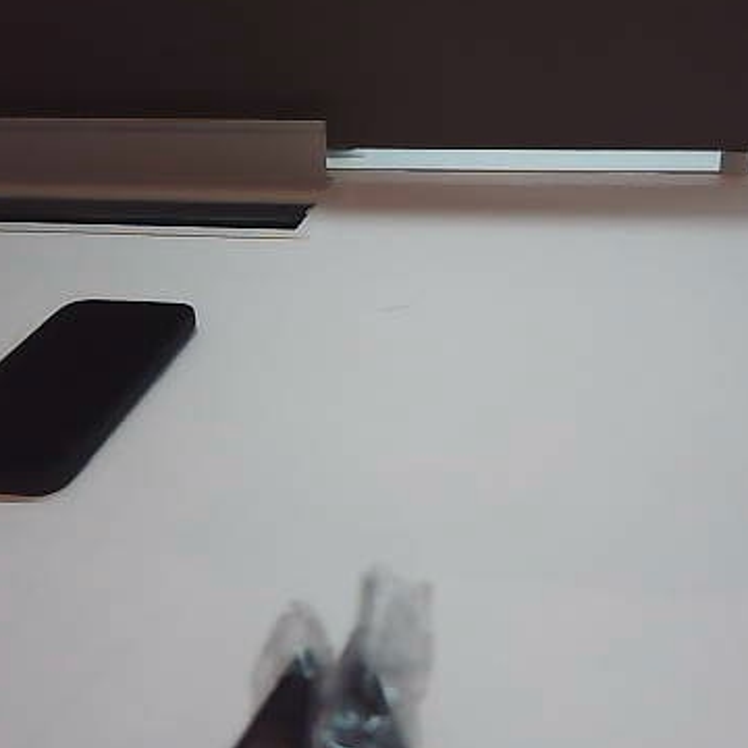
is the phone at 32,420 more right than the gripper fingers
no
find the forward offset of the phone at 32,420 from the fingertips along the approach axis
11.4 in
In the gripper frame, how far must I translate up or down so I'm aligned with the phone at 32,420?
8.0 in down
